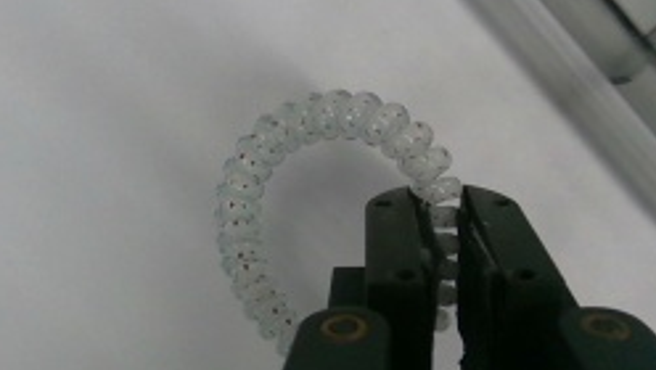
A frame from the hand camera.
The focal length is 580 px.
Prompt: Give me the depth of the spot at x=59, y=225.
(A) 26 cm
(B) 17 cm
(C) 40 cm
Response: B

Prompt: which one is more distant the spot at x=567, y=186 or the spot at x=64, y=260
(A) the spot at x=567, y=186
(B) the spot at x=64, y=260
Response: B

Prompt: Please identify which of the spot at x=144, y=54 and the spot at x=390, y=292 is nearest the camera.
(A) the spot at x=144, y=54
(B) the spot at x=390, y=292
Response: B

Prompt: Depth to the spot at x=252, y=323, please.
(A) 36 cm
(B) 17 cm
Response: B

